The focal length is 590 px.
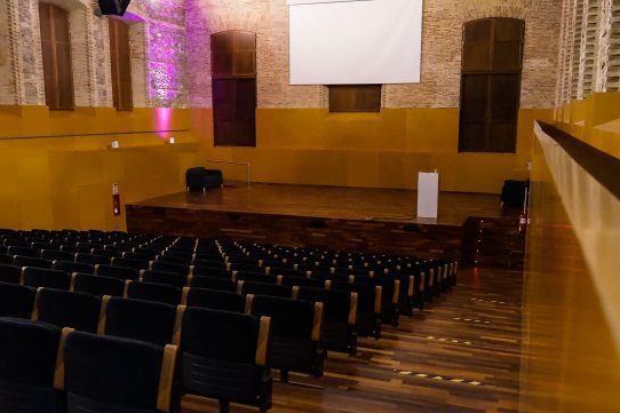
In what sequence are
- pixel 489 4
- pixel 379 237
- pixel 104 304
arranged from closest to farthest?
pixel 104 304 → pixel 379 237 → pixel 489 4

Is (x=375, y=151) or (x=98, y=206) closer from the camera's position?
(x=98, y=206)

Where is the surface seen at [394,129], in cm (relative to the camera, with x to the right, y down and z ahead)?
(232, -211, 1617)

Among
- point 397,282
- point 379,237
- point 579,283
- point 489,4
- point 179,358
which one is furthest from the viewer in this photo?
point 489,4

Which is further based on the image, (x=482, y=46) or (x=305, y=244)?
(x=482, y=46)

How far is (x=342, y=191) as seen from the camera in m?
15.9

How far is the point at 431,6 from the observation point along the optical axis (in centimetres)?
1554

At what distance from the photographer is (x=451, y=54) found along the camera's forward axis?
1552 cm

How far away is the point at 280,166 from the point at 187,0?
5.84 metres

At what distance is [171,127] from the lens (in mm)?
17422

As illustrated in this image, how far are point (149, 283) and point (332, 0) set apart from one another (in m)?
13.3

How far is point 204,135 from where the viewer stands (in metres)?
18.2

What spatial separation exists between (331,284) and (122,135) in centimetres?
1159

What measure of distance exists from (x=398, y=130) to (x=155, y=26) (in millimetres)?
7377

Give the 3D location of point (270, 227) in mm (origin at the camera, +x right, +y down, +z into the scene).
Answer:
(-834, 438, 12376)

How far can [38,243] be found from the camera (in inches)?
298

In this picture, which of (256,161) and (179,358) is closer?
(179,358)

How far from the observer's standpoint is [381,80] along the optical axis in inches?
628

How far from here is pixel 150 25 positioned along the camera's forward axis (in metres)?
16.3

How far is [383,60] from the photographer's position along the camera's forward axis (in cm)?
1588

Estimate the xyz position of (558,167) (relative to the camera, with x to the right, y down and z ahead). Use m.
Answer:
(0.79, -0.12, 1.87)

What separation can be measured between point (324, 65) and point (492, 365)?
492 inches

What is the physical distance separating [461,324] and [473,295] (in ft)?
7.46
